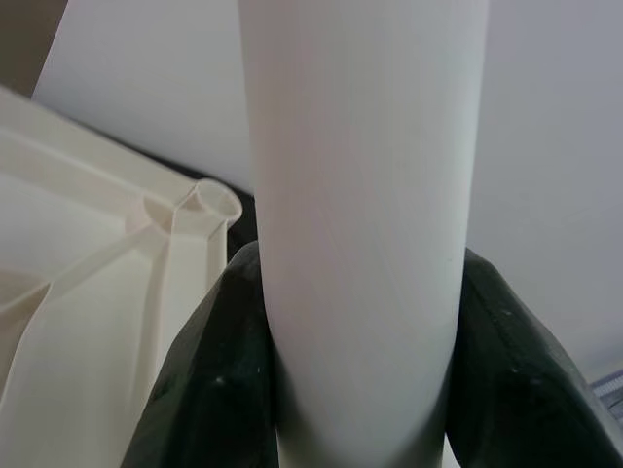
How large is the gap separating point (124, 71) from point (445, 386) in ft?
1.359

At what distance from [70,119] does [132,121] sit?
0.056 metres

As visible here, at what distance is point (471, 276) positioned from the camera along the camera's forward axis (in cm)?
6.8

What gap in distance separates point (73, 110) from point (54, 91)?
0.84 inches

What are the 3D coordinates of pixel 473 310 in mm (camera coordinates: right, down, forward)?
(25, 12, 63)

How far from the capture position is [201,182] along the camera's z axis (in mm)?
459

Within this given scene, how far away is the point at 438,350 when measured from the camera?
61 mm

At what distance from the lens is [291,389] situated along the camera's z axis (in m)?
0.063

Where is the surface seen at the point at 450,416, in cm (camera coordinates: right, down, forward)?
(2.2, 3.0, 6.4)

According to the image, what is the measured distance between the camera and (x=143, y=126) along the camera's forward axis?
411 millimetres

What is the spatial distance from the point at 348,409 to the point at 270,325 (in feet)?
0.057

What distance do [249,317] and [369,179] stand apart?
2.7 cm

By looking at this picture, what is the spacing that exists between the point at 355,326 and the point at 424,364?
0.51 inches

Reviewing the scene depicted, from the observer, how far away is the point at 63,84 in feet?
1.198

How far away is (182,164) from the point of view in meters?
0.444

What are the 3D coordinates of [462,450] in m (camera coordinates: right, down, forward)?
(0.022, 0.033, 0.059)

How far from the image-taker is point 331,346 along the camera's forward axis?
0.192ft

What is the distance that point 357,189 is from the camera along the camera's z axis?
0.181ft
